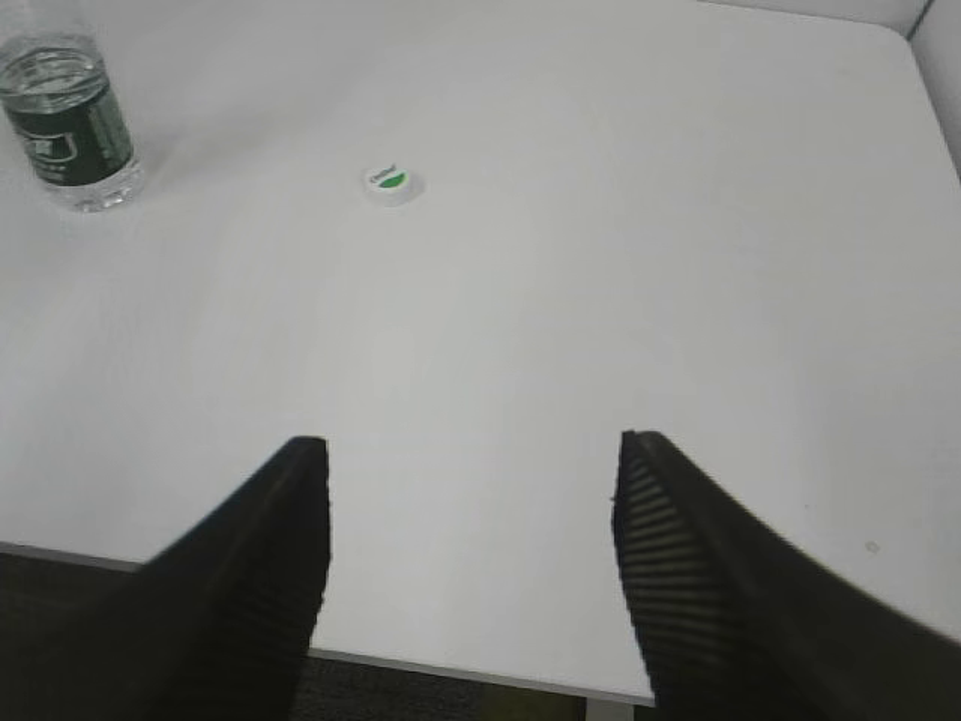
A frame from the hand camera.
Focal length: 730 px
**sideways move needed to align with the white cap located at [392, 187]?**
Left 47 millimeters

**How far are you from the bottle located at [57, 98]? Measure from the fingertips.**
392 millimeters

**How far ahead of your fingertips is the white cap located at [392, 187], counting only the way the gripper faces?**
368 millimeters

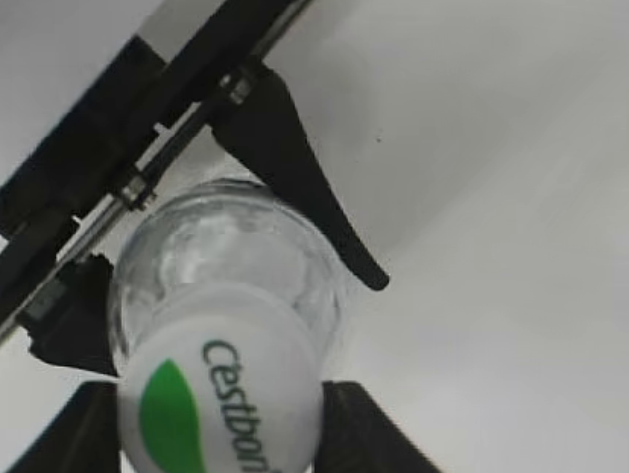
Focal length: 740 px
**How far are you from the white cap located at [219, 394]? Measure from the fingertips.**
21 millimeters

